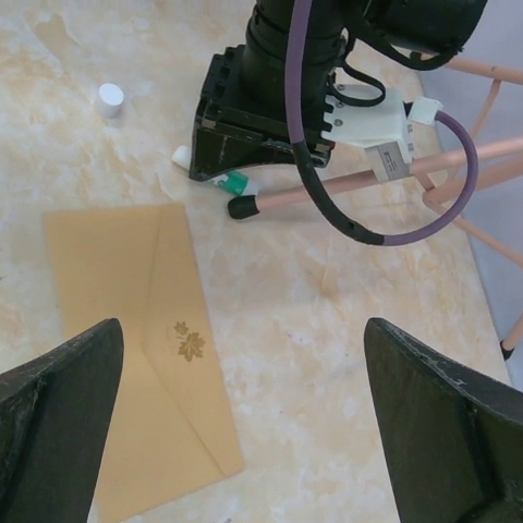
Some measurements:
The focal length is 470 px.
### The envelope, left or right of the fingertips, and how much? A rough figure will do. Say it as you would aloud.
left: ten centimetres

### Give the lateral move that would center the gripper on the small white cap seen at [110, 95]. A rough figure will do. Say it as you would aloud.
left: eleven centimetres

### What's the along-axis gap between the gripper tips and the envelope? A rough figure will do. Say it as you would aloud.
sixteen centimetres

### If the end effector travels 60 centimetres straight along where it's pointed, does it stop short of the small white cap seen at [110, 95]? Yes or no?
no

